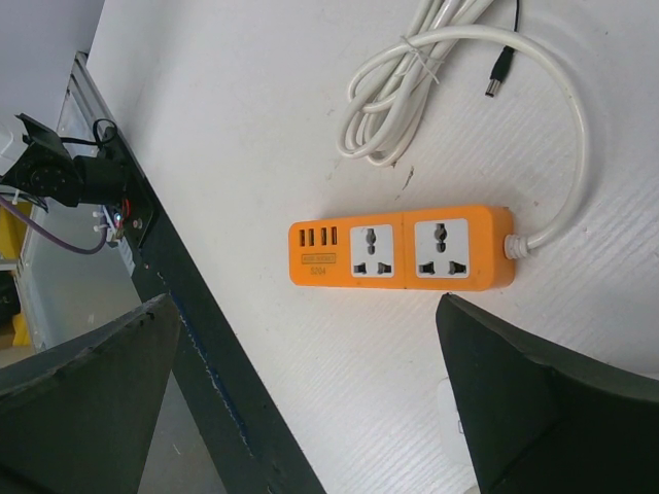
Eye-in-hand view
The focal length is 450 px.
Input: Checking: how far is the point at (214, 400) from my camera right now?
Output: The photo places the point at (214, 400) at a depth of 46.3 centimetres.
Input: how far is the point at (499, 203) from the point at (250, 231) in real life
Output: The vector from the point at (250, 231) to the point at (499, 203) has a length of 23.5 centimetres.
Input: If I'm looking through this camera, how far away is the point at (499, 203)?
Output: The photo places the point at (499, 203) at a depth of 27.1 centimetres.
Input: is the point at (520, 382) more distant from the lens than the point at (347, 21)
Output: No.
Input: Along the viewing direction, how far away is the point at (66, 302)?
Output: The range from the camera to the point at (66, 302) is 77.0 centimetres.
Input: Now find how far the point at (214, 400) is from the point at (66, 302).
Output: The segment joining the point at (66, 302) and the point at (214, 400) has a length of 47.0 centimetres.
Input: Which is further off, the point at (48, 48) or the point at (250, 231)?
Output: Depth comparison of the point at (48, 48) and the point at (250, 231): the farther is the point at (48, 48).
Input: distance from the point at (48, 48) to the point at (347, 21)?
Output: distance from the point at (48, 48) to the point at (347, 21) is roughly 63.1 centimetres
